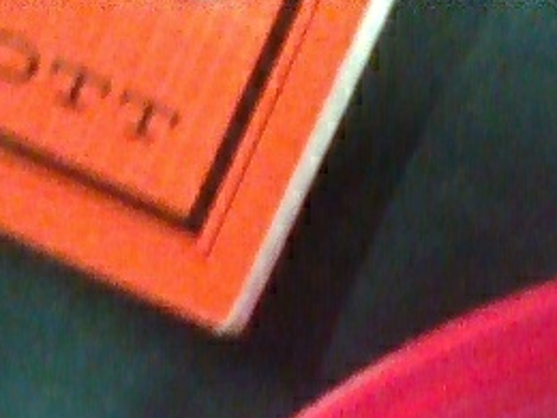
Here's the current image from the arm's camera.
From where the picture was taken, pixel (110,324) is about 0.15 m away.
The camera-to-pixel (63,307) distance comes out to 0.15 m.
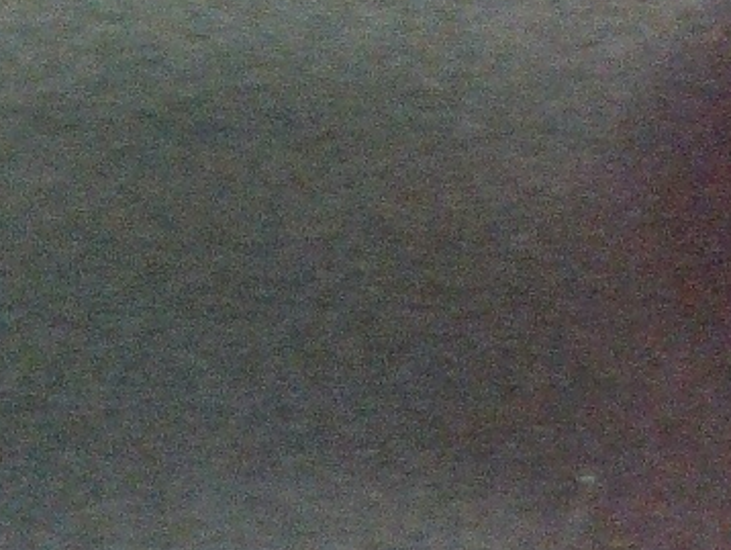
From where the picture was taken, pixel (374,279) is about 0.13 m away.
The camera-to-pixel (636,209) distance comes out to 0.13 m.
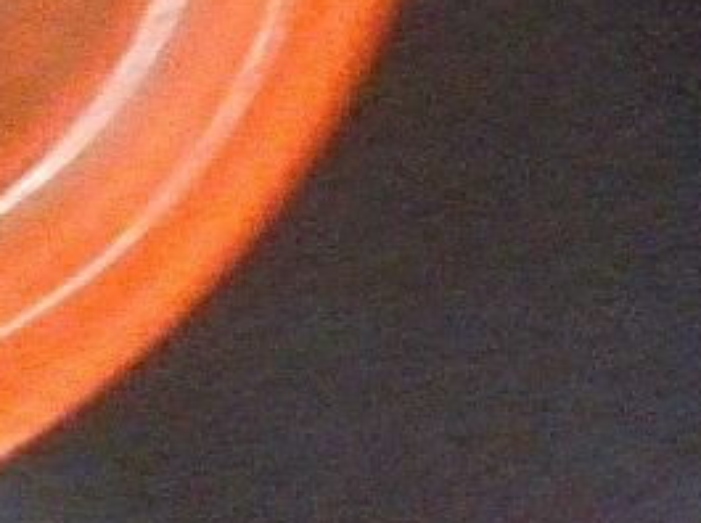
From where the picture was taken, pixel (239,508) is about 0.14 m away.
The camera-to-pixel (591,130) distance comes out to 0.14 m.
